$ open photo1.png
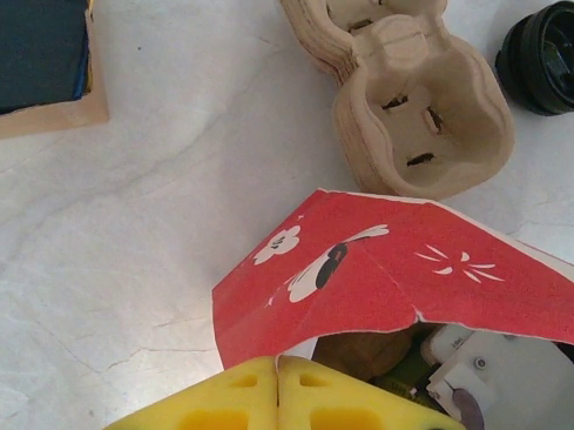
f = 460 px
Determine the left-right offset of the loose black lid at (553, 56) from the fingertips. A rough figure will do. right: 24 cm
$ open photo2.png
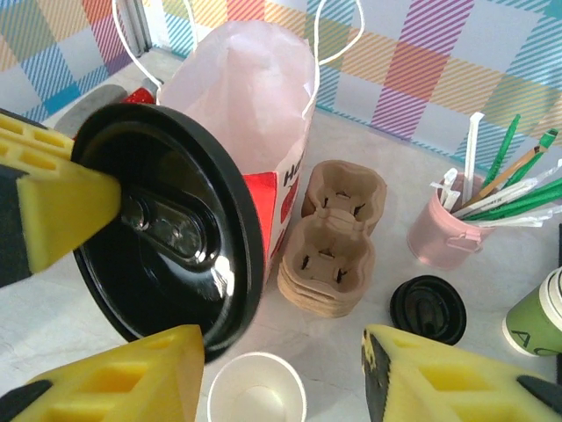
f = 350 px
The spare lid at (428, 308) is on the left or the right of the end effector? right
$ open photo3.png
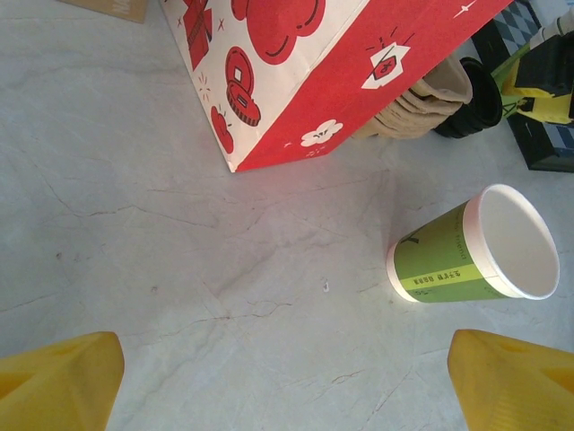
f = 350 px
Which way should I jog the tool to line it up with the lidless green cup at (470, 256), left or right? right
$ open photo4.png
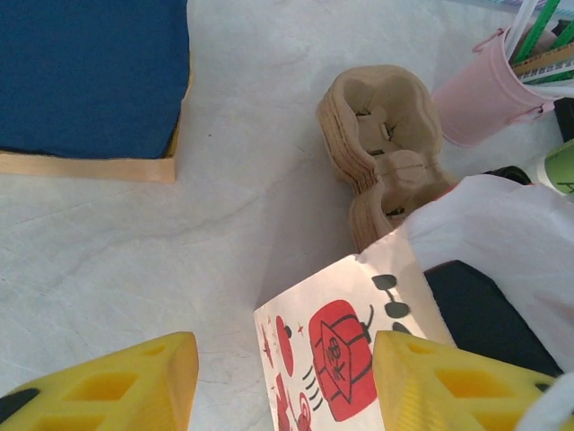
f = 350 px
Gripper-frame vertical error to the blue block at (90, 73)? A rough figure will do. up: 5 cm
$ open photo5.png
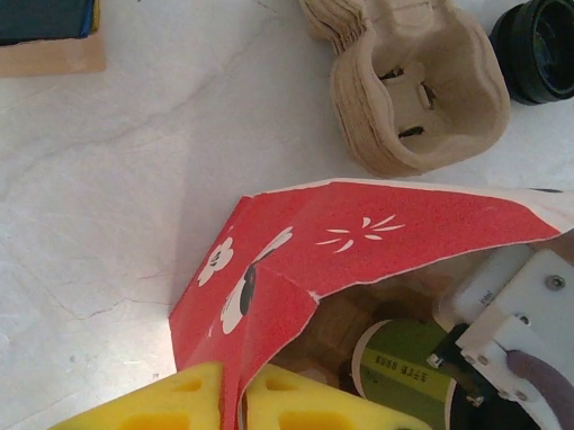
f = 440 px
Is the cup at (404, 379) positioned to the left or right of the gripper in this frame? right
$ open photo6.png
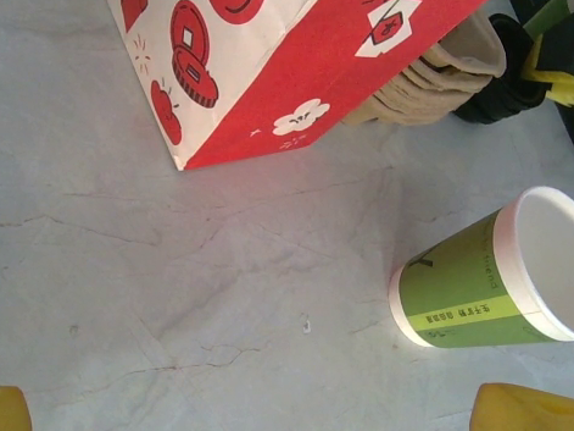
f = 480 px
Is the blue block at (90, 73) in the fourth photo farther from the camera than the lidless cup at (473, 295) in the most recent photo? yes
